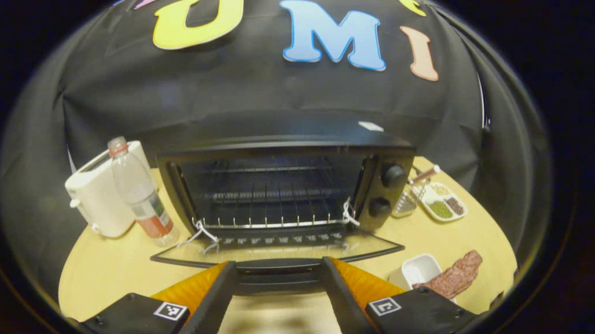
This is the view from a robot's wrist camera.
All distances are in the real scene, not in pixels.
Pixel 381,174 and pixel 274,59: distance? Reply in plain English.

Roughly 45 centimeters in a straight line.

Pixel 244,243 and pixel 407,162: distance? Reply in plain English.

Roughly 29 centimeters in a straight line.

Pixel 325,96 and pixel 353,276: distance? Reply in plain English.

Roughly 53 centimeters in a straight line.

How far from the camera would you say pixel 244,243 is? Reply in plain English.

It's roughly 27 centimeters from the lens.

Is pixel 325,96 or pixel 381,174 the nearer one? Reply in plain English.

That would be pixel 381,174.

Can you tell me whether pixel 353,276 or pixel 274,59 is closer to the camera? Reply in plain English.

Should be pixel 353,276.

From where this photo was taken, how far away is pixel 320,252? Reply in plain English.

Around 27 centimeters.

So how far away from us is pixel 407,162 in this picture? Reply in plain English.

Maybe 23 centimeters.

